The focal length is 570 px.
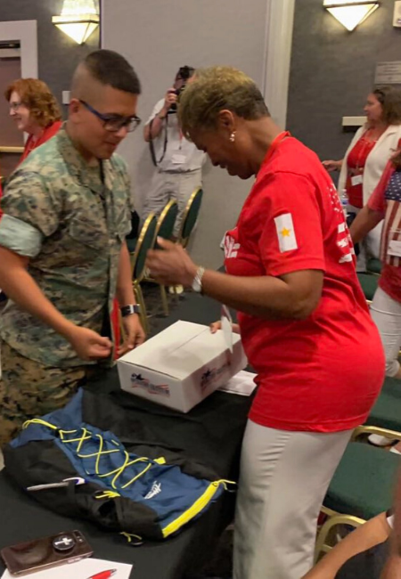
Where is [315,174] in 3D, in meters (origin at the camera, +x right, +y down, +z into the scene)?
(0.22, -0.22, 1.10)

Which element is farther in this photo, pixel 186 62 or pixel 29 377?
pixel 186 62

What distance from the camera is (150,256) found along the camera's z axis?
118 centimetres

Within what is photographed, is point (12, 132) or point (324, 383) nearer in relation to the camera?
point (324, 383)

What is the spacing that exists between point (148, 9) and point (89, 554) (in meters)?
3.60

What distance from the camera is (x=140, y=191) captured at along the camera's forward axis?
4320mm

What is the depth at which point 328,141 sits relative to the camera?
15.9 ft

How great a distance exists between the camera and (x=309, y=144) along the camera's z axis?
16.1 feet

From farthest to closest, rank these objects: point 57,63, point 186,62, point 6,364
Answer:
point 57,63, point 186,62, point 6,364

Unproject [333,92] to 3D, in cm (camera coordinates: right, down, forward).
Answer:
(112, -165, 474)

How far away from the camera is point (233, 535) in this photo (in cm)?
132

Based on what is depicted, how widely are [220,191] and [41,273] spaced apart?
278cm

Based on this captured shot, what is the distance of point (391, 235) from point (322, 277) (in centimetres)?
122

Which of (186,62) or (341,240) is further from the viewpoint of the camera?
(186,62)

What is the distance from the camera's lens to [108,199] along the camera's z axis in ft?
4.54

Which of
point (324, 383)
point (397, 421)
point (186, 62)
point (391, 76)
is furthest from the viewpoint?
point (391, 76)

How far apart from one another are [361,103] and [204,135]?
3.89 meters

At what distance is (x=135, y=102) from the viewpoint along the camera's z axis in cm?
134

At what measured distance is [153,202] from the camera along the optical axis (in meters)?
4.27

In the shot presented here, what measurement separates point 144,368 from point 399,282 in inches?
49.4

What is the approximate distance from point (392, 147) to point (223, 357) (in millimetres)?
2817

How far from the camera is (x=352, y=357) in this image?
3.86ft

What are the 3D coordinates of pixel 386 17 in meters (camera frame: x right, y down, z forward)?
(1.45, -2.12, 4.41)
